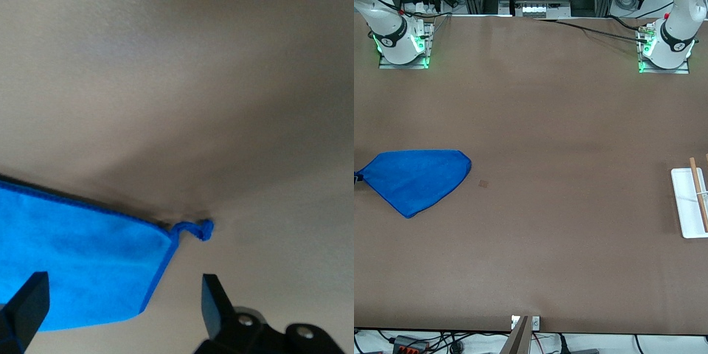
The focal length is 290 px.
- the towel near x=19, y=251 depth along approach from the jaw tips (inches): 2.9
- the towel near x=19, y=251 left or right of hand: left
